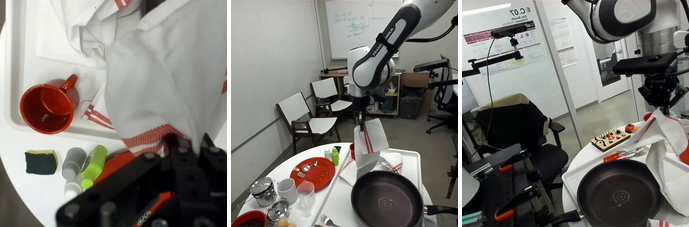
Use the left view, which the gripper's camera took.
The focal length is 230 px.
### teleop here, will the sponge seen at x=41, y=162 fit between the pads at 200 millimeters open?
yes

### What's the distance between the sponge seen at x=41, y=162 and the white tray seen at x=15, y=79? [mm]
Close to 188 millimeters.

